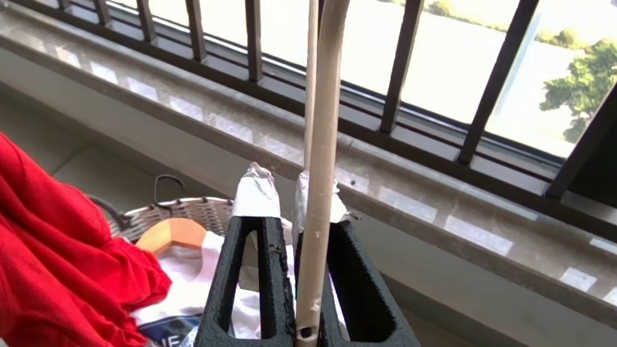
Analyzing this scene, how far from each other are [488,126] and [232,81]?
431mm

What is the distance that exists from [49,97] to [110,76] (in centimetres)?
31.9

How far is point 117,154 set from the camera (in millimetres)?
1196

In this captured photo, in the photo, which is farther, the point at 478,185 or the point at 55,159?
the point at 55,159

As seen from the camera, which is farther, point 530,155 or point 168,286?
point 530,155

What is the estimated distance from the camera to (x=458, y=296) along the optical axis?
86.4 centimetres

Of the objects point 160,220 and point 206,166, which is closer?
point 160,220

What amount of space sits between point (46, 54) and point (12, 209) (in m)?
0.78

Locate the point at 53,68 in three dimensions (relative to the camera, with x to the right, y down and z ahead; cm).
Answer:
(-56.0, -23.3, 105.4)

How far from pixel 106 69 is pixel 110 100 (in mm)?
63

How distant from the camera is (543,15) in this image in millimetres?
645

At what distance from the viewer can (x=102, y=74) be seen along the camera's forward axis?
0.99 metres

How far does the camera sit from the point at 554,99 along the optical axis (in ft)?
2.37

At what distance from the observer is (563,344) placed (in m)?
0.80

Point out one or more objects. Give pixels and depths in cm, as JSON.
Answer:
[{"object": "garment", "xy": [16, 250], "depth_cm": 37.5}, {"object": "laundry basket", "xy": [148, 216], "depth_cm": 70.9}]

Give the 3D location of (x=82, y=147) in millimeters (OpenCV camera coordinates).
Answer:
(-579, -69, 1228)

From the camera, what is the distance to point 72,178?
1168 mm

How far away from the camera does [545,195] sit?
74.7 centimetres
